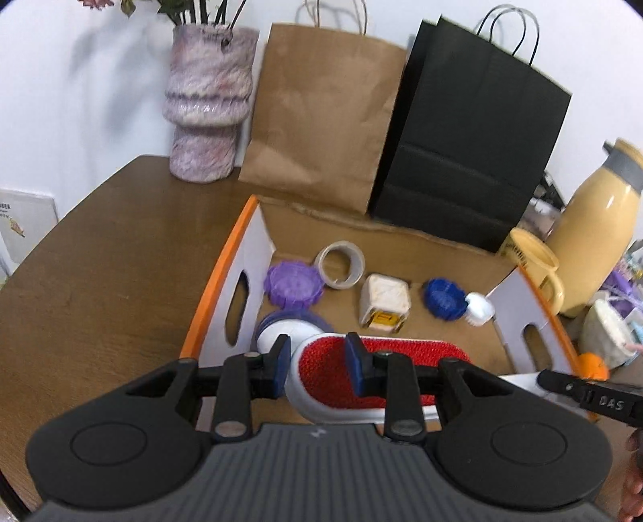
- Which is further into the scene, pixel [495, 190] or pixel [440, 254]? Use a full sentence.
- Of pixel [495, 190] and pixel [440, 254], the one with the larger depth is pixel [495, 190].
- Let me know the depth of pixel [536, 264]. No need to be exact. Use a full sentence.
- Pixel [536, 264] is at a depth of 0.34 metres.
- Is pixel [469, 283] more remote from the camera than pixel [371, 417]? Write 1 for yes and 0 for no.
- 1
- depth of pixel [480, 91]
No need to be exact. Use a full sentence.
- Looking through the camera, pixel [480, 91] is about 0.32 metres away.
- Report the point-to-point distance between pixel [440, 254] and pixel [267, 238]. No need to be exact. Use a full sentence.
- The estimated distance from pixel [267, 238] to pixel [440, 254] is 0.19 metres.
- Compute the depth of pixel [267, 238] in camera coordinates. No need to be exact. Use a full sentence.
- The z-distance from the camera to pixel [267, 238] is 0.31 metres.
